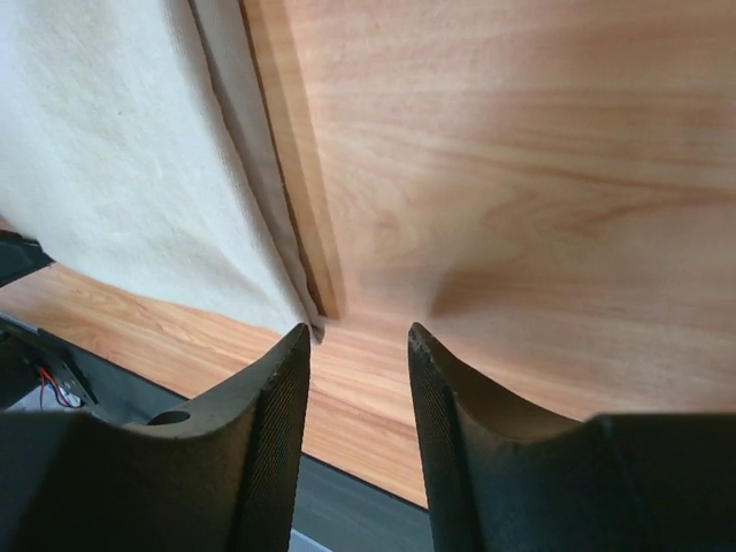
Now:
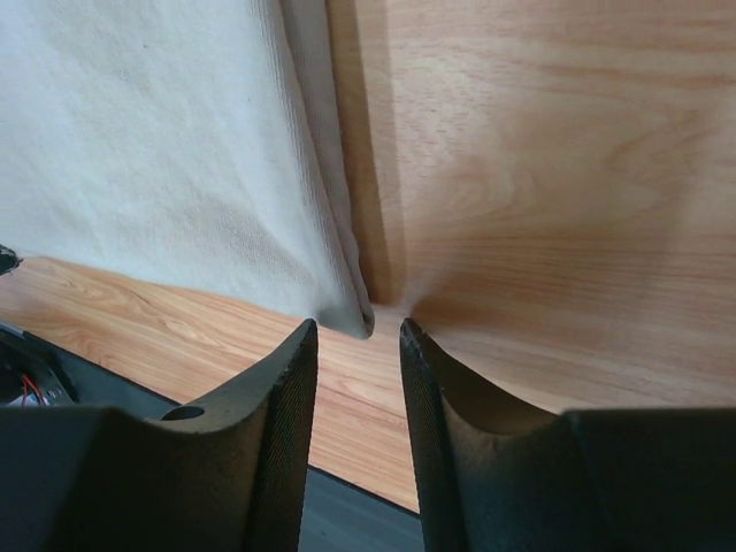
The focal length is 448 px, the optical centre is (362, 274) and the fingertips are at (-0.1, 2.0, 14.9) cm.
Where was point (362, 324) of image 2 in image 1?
[313, 333]
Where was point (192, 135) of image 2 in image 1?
[163, 183]
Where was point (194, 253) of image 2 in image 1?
[173, 276]
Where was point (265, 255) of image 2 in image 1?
[229, 280]
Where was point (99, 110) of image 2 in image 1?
[86, 160]
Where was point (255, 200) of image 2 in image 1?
[217, 238]
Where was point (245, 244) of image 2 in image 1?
[213, 271]
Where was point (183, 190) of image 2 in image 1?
[159, 225]
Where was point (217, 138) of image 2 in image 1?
[183, 188]
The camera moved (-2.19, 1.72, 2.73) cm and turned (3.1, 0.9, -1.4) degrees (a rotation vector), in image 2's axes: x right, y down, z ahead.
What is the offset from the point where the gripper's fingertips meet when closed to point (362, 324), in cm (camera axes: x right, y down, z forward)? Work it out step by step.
Same point in image 1: (313, 333)
Lens distortion: small
With the camera's turn undone = (313, 333) rotated by (-3.1, -0.9, 1.4) degrees = (304, 357)
Shift in x = 304 − 362 = -58 px
Pixels from centre = 304 − 362 = -58 px
Depth = (focal length × move right − pixels from centre × move ahead) / shift = (448 × (-2.19) − (-58) × 2.73) / (-58) = (-981.12 − (-158.34)) / (-58) = -822.78 / (-58) = 14.2 cm
Right of the camera = (x − centre x) × depth / focal length = (362 − 362) × 14.2 / 448 = 0.0 cm
Down from the camera = (y − centre y) × depth / focal length = (324 − 274) × 14.2 / 448 = 1.6 cm
From the fingertips = (right, down, depth) − fingertips = (0.0, 1.6, 14.2) − (-0.1, 2.0, 14.9) = (0.1, -0.4, -0.7) cm
Would the fingertips close on that exact spot? yes
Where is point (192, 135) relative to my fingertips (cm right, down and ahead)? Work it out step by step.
Same point in image 1: (163, 183)
Lens distortion: small
With the camera's turn undone = (163, 183) rotated by (-3.1, -0.9, 1.4) degrees = (158, 203)
Shift in y = 203 − 135 = 68 px
Pixels from centre = 203 − 274 = -71 px
Depth = (focal length × move down − pixels from centre × move ahead) / shift = (448 × 1.72 − (-71) × 2.73) / 68 = (770.56 − (-193.83)) / 68 = 964.39 / 68 = 14.2 cm
Right of the camera = (x − centre x) × depth / focal length = (192 − 362) × 14.2 / 448 = -5.4 cm
Down from the camera = (y − centre y) × depth / focal length = (135 − 274) × 14.2 / 448 = -4.4 cm
From the fingertips = (right, down, depth) − fingertips = (-5.4, -4.4, 14.2) − (-0.1, 2.0, 14.9) = (-5.3, -6.4, -0.7) cm
Would the fingertips close on that exact spot? no
